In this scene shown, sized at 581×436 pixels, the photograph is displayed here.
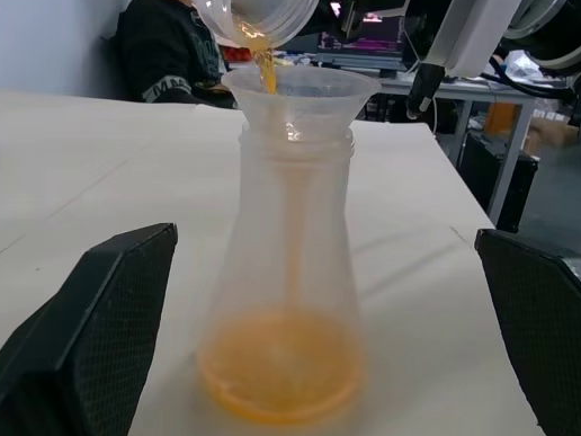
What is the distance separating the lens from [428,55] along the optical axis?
21.7 centimetres

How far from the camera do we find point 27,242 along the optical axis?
1.071 feet

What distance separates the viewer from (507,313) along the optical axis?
0.284 ft

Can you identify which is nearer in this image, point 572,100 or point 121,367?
point 121,367

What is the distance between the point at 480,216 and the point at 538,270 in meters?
0.377

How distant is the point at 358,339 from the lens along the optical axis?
0.807 ft

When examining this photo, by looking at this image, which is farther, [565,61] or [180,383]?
[565,61]

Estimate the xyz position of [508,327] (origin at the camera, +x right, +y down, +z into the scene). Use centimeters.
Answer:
(4.3, 2.2, 8.6)

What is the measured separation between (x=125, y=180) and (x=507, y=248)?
1.369 feet

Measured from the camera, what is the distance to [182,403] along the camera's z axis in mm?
201

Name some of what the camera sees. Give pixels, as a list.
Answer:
- clear funnel (298,89)

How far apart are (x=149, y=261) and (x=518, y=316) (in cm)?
7.0

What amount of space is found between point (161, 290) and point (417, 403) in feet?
0.547

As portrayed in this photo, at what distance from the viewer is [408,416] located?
0.204 m

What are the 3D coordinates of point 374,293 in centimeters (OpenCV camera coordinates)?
(5.6, 5.0, 29.0)

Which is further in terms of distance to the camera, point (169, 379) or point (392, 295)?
point (392, 295)

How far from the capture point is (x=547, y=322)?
7.2cm

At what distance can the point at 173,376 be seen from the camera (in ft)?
0.703
